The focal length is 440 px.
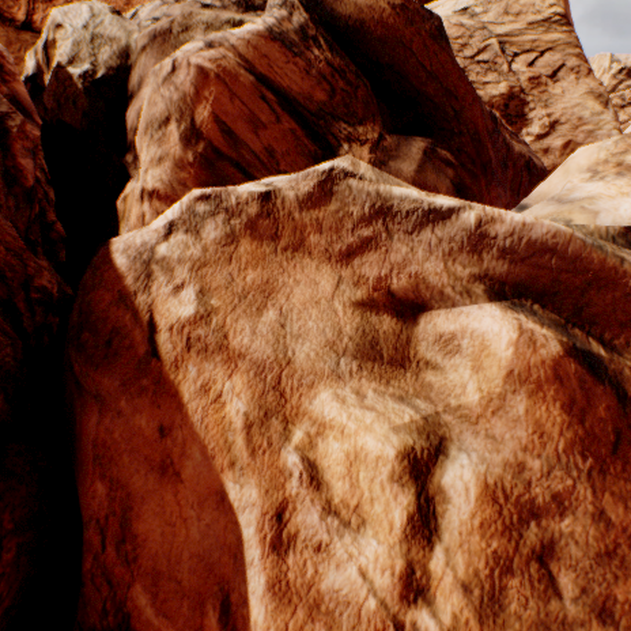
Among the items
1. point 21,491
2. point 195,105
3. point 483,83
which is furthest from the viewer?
point 483,83

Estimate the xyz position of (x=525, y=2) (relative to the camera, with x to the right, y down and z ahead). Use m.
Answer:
(18.40, -27.42, 35.81)

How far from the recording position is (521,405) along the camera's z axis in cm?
396

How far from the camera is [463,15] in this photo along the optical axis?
36.8 metres

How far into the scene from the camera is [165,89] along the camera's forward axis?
8.10 m

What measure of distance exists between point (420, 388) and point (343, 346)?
0.99 m

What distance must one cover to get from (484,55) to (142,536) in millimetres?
39845

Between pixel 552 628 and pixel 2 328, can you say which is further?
pixel 2 328

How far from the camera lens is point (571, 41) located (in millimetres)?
34351

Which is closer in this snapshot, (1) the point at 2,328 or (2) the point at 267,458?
(2) the point at 267,458

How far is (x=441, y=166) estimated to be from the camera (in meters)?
9.68

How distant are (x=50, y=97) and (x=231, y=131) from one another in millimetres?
6938

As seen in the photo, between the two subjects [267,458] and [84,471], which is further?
[84,471]

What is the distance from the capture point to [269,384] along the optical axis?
4.87 m

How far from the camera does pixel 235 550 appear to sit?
15.1 feet

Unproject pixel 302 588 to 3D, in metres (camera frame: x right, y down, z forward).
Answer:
(-0.11, 2.59, 4.27)

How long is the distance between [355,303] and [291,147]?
5034 millimetres

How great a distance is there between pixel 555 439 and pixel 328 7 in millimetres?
10676

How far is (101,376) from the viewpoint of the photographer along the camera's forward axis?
5177 mm

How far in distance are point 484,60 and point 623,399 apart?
124 feet

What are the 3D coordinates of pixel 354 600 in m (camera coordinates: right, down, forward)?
(0.37, 2.62, 4.11)

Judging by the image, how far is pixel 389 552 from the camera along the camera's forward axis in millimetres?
4125

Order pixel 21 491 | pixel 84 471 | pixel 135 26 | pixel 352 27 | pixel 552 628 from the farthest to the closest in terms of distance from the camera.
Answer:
pixel 135 26 → pixel 352 27 → pixel 84 471 → pixel 21 491 → pixel 552 628
